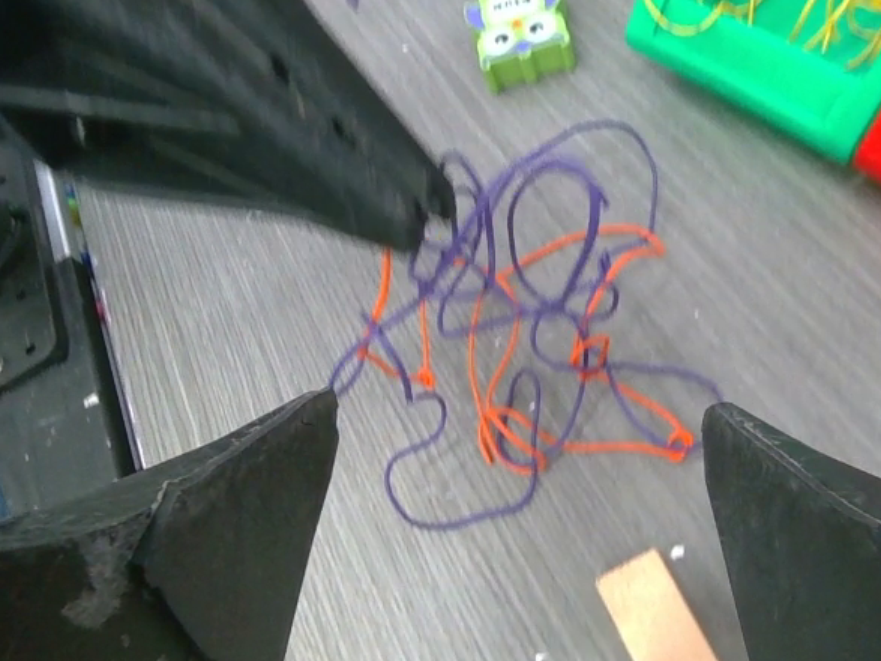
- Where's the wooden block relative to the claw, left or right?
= right
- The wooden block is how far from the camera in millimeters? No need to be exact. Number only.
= 212
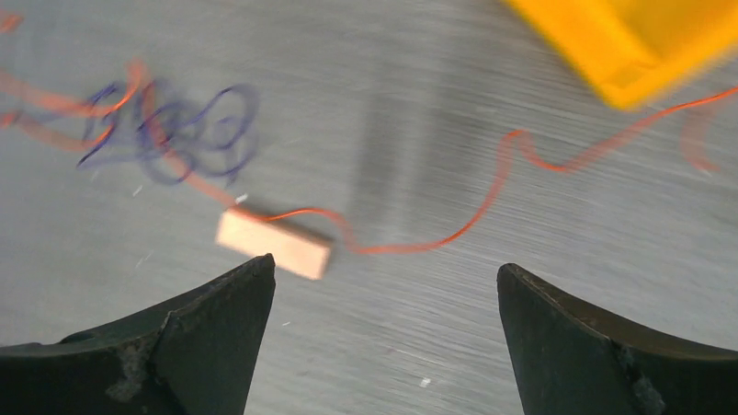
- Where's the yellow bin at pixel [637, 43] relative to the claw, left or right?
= right
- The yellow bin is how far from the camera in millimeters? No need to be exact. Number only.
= 185
